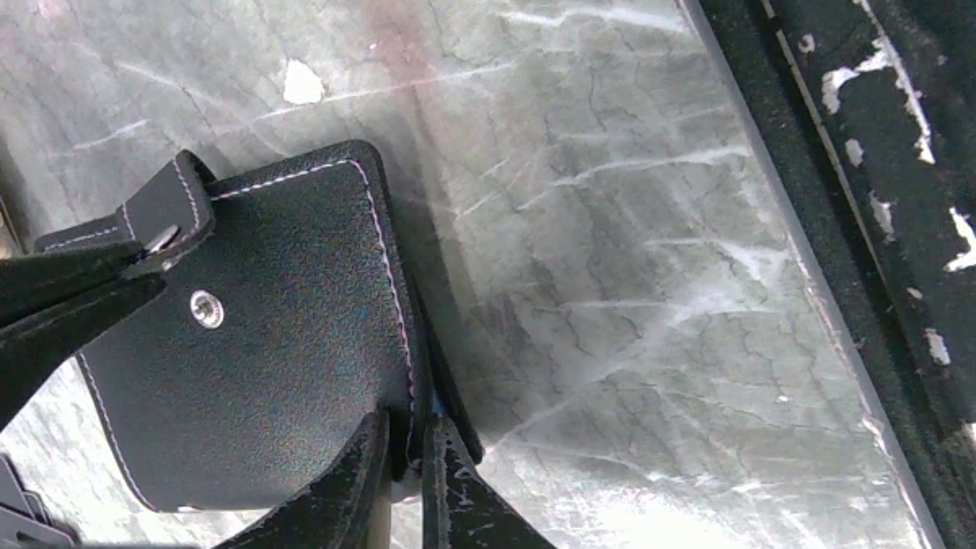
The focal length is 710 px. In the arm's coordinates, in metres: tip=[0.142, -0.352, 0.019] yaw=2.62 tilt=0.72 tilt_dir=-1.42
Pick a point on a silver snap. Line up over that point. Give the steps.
Silver snap: pixel (209, 313)
Spot straight below the gripper: (440, 410)
Error right in the picture ≈ -0.050 m
Error up in the picture ≈ 0.019 m
Picture right, in the arm's axes = (cos(yaw), sin(yaw)) = (cos(2.62), sin(2.62)) = (-0.867, 0.498)
Picture up, in the arm's axes = (-sin(yaw), cos(yaw)) = (-0.498, -0.867)
Move = error right × picture right + error up × picture up = -0.050 × (-0.867, 0.498) + 0.019 × (-0.498, -0.867) = (0.034, -0.041) m
Target = tip + move = (0.142, -0.352) + (0.034, -0.041) = (0.176, -0.393) m
Distance to move = √(0.034² + (-0.041)²) = 0.053 m
Lined up before the move (within 0.02 m)? 0.053 ≥ 0.02, so no
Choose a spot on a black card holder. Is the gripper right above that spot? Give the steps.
Black card holder: pixel (237, 375)
Spot straight below the gripper: (440, 410)
Error right in the picture ≈ -0.045 m
Error up in the picture ≈ 0.005 m
Picture right, in the arm's axes = (cos(yaw), sin(yaw)) = (cos(2.62), sin(2.62)) = (-0.867, 0.498)
Picture up, in the arm's axes = (-sin(yaw), cos(yaw)) = (-0.498, -0.867)
Move = error right × picture right + error up × picture up = -0.045 × (-0.867, 0.498) + 0.005 × (-0.498, -0.867) = (0.037, -0.027) m
Target = tip + move = (0.142, -0.352) + (0.037, -0.027) = (0.179, -0.379) m
Distance to move = √(0.037² + (-0.027)²) = 0.046 m
Lined up (within 0.02 m)? 0.046 ≥ 0.02, so no
